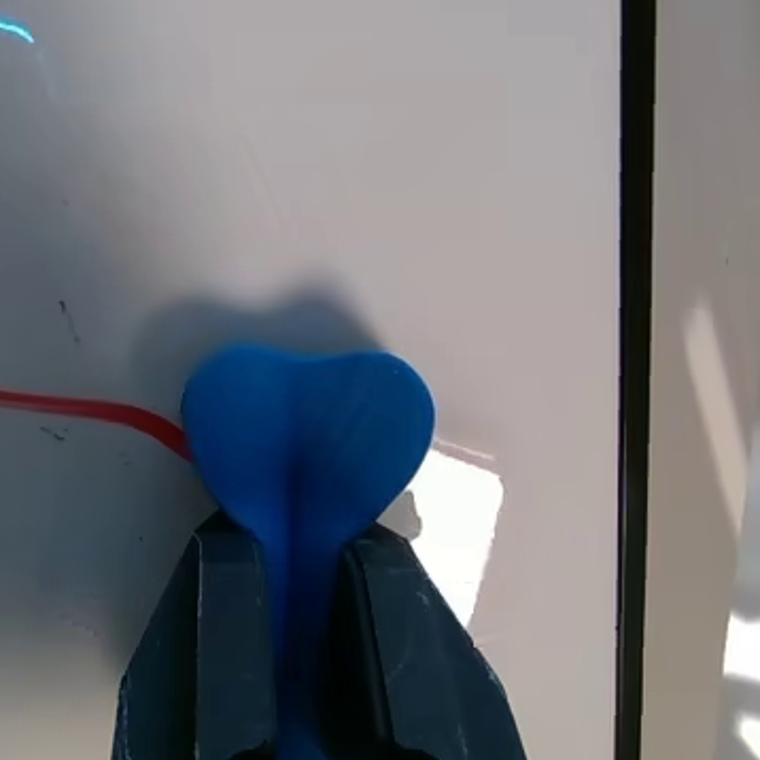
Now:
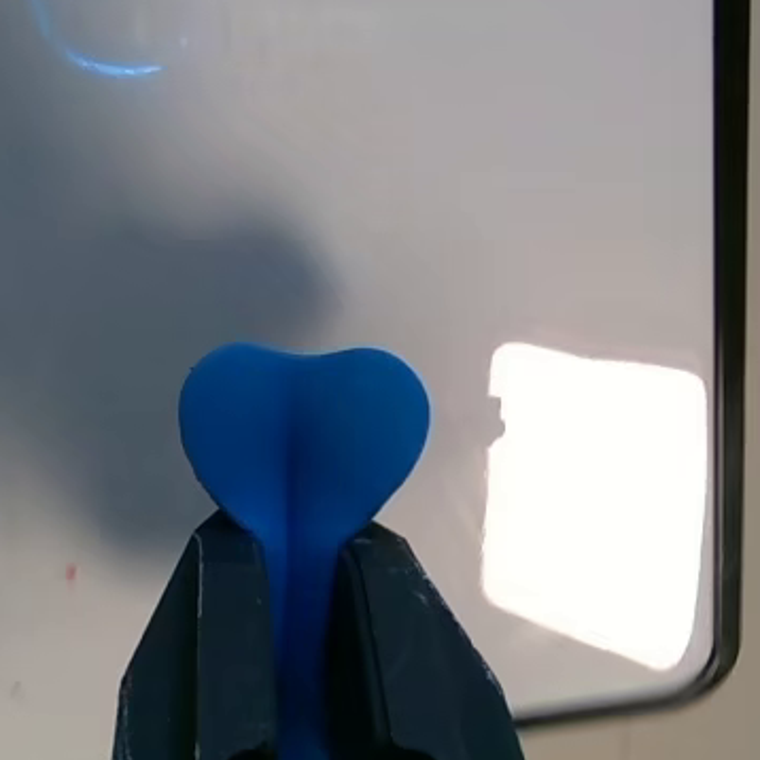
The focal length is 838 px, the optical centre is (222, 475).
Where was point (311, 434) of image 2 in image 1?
moved
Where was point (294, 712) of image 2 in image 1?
moved
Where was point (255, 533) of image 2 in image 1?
on the gripper
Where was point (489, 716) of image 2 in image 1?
on the gripper
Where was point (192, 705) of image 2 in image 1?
on the gripper
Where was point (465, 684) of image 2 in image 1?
on the gripper
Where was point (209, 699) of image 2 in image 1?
on the gripper
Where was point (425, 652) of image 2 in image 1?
on the gripper
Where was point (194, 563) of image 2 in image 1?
on the gripper
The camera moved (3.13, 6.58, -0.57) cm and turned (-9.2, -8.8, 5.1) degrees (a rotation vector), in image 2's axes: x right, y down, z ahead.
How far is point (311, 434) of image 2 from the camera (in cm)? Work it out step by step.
Same point in image 1: it moved, so can't triangulate
Estimated depth ≈ 11.3 cm
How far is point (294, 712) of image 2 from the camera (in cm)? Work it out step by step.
Same point in image 1: it moved, so can't triangulate
Estimated depth ≈ 11.4 cm
